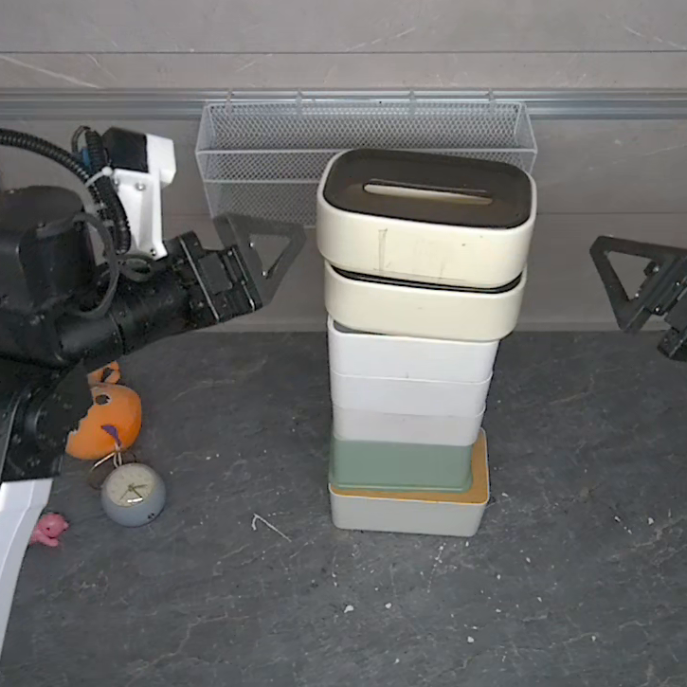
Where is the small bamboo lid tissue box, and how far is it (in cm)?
(375, 425), 82.7 cm
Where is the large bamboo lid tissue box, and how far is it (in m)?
(424, 513), 0.961 m
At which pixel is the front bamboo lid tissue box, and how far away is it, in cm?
(356, 396), 78.1 cm
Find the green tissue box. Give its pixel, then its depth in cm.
(354, 463), 88.5 cm
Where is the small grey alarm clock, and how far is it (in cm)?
(133, 493), 96.9 cm
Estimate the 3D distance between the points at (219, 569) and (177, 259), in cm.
58.2
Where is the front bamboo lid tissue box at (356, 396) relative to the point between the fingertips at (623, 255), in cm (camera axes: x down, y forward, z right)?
11.6, 22.6, -21.4
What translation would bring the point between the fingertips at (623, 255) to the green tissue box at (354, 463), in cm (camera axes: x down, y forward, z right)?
20.3, 33.1, -21.6
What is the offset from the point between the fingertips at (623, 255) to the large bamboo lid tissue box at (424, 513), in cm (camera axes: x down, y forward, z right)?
28.0, 40.7, -12.0
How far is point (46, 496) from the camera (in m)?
0.408
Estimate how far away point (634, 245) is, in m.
0.492
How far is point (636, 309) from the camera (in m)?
0.475
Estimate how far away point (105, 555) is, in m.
0.958
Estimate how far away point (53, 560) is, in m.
0.958
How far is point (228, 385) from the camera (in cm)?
115.9
